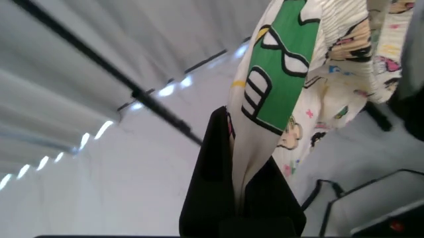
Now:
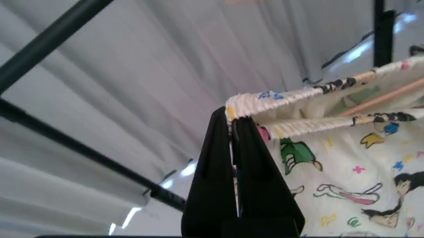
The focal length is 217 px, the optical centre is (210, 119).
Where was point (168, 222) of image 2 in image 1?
[143, 137]
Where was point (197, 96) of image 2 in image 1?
[185, 8]
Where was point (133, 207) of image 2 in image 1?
[107, 121]
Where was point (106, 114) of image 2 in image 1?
[76, 10]
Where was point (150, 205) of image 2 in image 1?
[124, 122]
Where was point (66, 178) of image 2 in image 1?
[31, 80]
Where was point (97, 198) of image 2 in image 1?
[69, 107]
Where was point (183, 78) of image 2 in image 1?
out of view
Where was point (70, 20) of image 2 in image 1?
out of view
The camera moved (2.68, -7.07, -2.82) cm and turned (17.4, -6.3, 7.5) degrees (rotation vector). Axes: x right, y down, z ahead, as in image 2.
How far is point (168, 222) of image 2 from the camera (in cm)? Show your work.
Same point in image 1: (143, 137)
Lens distortion: small
Corrected for the turn = (143, 137) rotated by (-17.4, 6.3, -7.5) degrees = (172, 213)
Disparity in y = 213 − 222 = -9 px, too small to triangulate
Depth ≈ 132.9 cm
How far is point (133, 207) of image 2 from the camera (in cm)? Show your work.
Same point in image 1: (107, 121)
Lens distortion: small
Corrected for the turn = (107, 121) rotated by (-17.4, 6.3, -7.5) degrees = (135, 200)
Disparity in y = 200 − 207 = -7 px, too small to triangulate
Depth ≈ 146.5 cm
